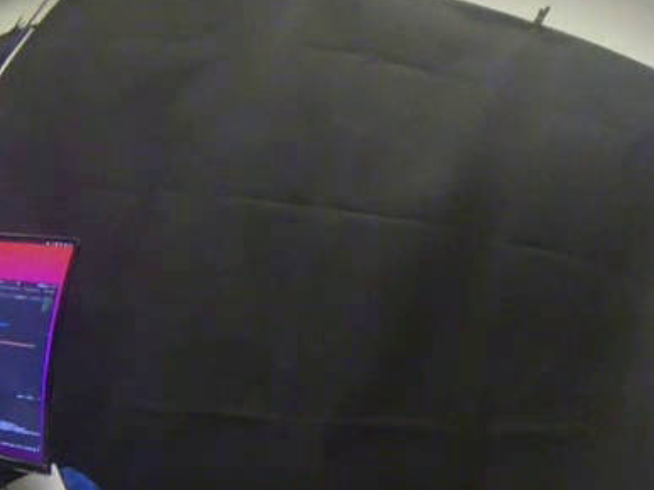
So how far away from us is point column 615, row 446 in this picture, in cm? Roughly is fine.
80 cm
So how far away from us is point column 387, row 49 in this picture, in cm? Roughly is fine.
116 cm
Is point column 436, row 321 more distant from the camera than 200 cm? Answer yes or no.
no
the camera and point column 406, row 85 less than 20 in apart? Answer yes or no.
no
